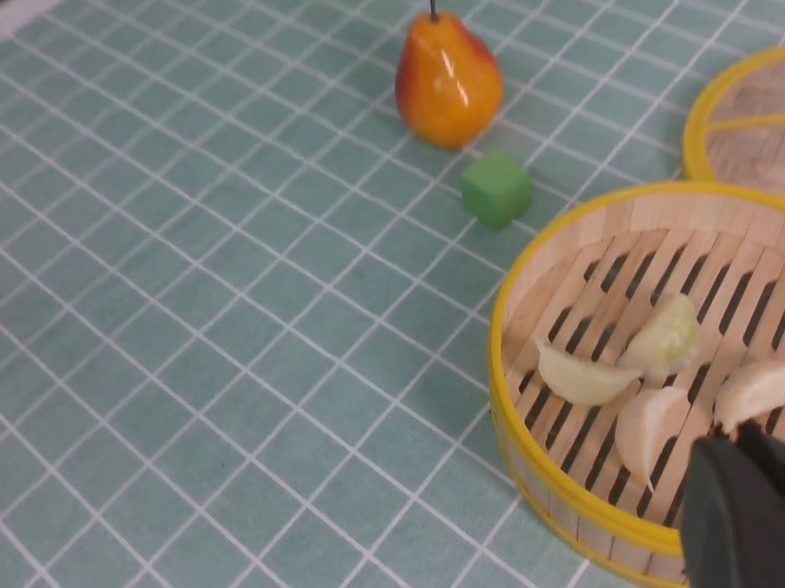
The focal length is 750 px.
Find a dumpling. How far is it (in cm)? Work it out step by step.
Location: (659, 353)
Opposite edges: (645, 373), (693, 306)
Span in the image = √((693 − 645)² + (373 − 306)²) = 82 px
Actual span ≈ 4.7 cm
Distance = focal length × actual span / span in the image = 750 × 4.7 / 82 = 43.0 cm
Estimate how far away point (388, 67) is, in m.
0.65
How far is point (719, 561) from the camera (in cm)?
8.4
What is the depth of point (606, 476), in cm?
39.9
